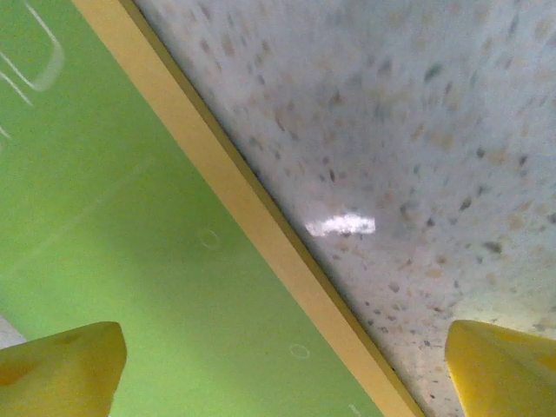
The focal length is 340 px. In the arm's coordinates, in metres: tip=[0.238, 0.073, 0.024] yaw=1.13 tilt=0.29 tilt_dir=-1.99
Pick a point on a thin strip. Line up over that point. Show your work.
Thin strip: at (261, 228)
Spot straight below the gripper: (295, 308)
Offset right in the picture: about -0.009 m
Offset up in the picture: about 0.027 m
Picture right, in the arm's axes = (cos(yaw), sin(yaw)) = (cos(1.13), sin(1.13)) = (0.427, 0.904)
Picture up, in the arm's axes = (-sin(yaw), cos(yaw)) = (-0.904, 0.427)
Move = offset right * picture right + offset up * picture up = -0.009 * (0.427, 0.904) + 0.027 * (-0.904, 0.427) = (-0.028, 0.003) m
Goal = tip + move = (0.238, 0.073) + (-0.028, 0.003) = (0.210, 0.076) m
Length of the move = sqrt((-0.028)^2 + 0.003^2) = 0.028 m
Lined up before moving (within 0.02 m)? 0.028 >= 0.02, so no
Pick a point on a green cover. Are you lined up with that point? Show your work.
Green cover: at (131, 261)
Spot straight below the gripper: (295, 308)
Offset right in the picture: about -0.058 m
Offset up in the picture: about 0.006 m
Picture right, in the arm's axes = (cos(yaw), sin(yaw)) = (cos(1.13), sin(1.13)) = (0.427, 0.904)
Picture up, in the arm's axes = (-sin(yaw), cos(yaw)) = (-0.904, 0.427)
Move = offset right * picture right + offset up * picture up = -0.058 * (0.427, 0.904) + 0.006 * (-0.904, 0.427) = (-0.030, -0.050) m
Goal = tip + move = (0.238, 0.073) + (-0.030, -0.050) = (0.208, 0.023) m
Length of the move = sqrt((-0.030)^2 + (-0.050)^2) = 0.058 m
Lined up (within 0.02 m)? 0.058 >= 0.02, so no
